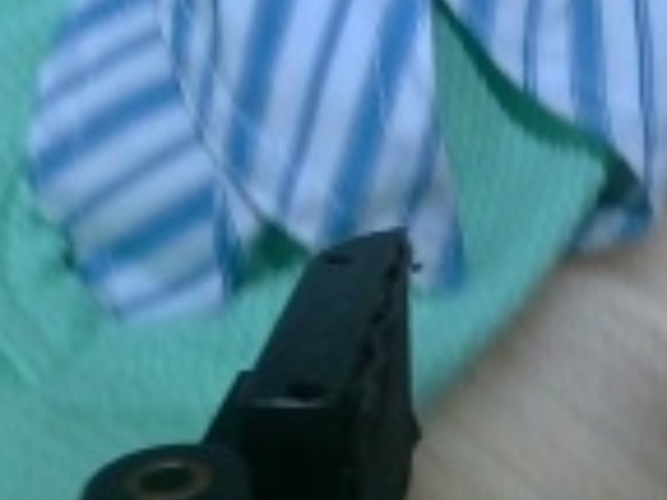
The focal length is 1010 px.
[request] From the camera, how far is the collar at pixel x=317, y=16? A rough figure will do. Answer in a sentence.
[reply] The camera sees the collar at pixel x=317, y=16 at a depth of 5 inches.
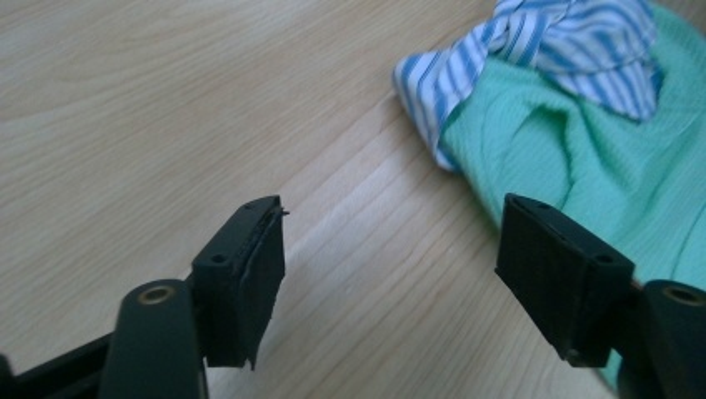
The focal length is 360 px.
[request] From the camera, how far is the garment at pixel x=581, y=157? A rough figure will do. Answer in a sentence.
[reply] The camera sees the garment at pixel x=581, y=157 at a depth of 6 inches.
